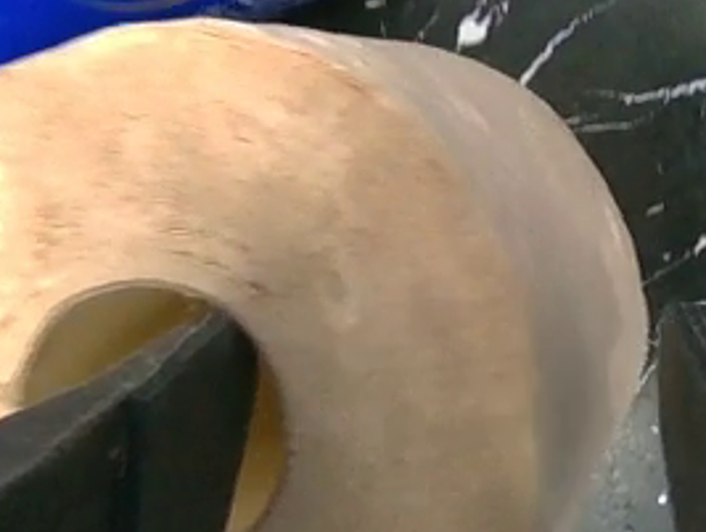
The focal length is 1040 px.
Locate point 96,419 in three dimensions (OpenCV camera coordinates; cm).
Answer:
(-2.3, 1.4, 10.1)

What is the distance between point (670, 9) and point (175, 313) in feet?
0.417

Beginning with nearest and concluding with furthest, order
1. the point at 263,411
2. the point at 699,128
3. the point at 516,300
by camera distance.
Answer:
the point at 516,300, the point at 263,411, the point at 699,128

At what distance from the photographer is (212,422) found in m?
0.132

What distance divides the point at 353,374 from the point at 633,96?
0.114 metres

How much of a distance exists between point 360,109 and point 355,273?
0.066ft

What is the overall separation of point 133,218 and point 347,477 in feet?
0.139

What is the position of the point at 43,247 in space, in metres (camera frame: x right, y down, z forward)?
(-0.039, -0.003, 0.140)

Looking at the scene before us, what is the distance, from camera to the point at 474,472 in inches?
5.16

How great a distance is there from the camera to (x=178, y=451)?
120 mm

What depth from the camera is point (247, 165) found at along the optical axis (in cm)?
13.2

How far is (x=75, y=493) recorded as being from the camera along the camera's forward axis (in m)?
0.092

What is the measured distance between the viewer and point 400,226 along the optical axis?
127mm

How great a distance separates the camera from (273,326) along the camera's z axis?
0.439 feet

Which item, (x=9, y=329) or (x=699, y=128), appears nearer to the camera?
(x=9, y=329)

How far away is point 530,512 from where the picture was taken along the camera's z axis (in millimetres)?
130

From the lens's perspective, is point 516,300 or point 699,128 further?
point 699,128

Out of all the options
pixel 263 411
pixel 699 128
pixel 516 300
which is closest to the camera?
pixel 516 300

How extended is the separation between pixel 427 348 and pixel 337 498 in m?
0.023

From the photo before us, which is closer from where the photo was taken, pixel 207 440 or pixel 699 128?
pixel 207 440

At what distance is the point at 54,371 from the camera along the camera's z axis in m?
0.147

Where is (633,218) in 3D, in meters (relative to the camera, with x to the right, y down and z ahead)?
(0.061, -0.010, 0.220)

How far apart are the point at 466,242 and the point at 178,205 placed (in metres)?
0.037
